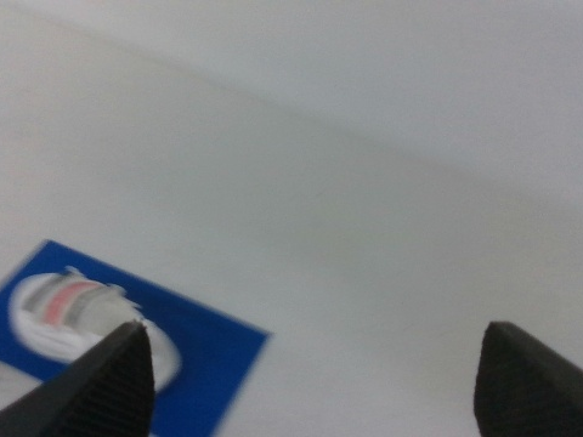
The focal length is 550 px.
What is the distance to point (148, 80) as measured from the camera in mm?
634

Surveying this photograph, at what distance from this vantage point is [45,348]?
0.369 meters

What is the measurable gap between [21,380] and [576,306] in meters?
0.445

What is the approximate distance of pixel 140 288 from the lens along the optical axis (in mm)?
431

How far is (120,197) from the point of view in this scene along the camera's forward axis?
1.642 ft

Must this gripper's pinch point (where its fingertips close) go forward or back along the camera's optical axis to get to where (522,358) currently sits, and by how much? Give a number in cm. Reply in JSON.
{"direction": "back", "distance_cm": 1.9}

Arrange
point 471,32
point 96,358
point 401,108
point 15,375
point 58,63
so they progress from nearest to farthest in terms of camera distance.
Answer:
point 96,358 → point 15,375 → point 471,32 → point 401,108 → point 58,63

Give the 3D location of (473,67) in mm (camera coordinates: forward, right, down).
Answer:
(513, 167, -139)

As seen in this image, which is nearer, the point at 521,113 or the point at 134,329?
the point at 134,329

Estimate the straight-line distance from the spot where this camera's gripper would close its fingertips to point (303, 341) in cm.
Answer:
30.6

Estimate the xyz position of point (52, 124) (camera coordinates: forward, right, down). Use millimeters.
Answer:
(559, -244, -96)

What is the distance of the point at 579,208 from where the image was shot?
0.560 m

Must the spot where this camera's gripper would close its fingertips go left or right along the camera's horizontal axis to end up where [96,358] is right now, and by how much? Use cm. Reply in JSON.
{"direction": "left", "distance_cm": 3.9}

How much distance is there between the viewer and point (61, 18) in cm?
68.4

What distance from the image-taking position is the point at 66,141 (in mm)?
543

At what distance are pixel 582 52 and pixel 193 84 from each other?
0.396 m

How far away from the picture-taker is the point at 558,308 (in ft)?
1.574

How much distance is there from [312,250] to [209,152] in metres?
0.159

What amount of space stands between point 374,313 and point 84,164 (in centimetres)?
30.6

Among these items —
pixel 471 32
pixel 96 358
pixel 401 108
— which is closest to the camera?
pixel 96 358

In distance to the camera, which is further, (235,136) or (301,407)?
(235,136)

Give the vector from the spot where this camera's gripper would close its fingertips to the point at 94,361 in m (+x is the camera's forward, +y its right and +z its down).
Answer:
(-0.024, -0.039, -0.008)

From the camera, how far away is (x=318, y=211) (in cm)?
52.2

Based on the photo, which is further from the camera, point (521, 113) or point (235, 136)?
point (235, 136)

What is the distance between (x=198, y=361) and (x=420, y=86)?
0.338 m

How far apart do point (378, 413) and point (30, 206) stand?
0.335 metres

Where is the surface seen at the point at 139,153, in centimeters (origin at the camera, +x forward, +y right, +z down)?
(54.5, -15.2, -6.5)
